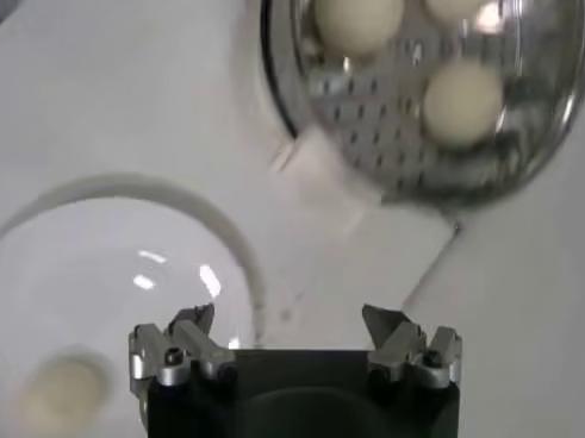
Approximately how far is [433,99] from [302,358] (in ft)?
0.983

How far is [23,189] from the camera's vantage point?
38.9 centimetres

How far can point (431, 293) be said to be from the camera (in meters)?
0.594

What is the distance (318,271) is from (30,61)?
40.6 centimetres

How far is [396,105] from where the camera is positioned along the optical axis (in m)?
0.376

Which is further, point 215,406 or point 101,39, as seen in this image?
point 101,39

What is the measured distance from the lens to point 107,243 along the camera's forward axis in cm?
42.0

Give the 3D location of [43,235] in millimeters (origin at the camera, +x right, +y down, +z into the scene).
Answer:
(-254, 16, 387)

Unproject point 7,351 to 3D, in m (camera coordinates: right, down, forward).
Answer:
(-0.303, 0.141, 0.400)

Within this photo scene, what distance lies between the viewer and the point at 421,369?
0.500 feet

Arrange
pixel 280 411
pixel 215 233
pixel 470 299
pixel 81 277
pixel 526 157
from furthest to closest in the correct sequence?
pixel 470 299, pixel 215 233, pixel 81 277, pixel 526 157, pixel 280 411

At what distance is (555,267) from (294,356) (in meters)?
0.485

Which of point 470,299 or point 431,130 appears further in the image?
point 470,299

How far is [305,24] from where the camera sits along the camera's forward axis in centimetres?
33.0

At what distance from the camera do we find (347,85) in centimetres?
35.3

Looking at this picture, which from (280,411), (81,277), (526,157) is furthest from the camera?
(81,277)

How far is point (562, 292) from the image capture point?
51.4 centimetres

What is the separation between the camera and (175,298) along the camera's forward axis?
1.508 ft

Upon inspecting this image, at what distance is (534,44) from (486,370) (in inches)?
14.91

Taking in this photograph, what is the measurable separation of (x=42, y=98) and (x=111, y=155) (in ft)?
0.277

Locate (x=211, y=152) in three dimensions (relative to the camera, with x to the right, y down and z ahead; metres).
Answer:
(-0.095, -0.077, 0.460)

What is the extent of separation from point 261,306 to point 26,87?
358mm

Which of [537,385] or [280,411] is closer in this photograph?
[280,411]
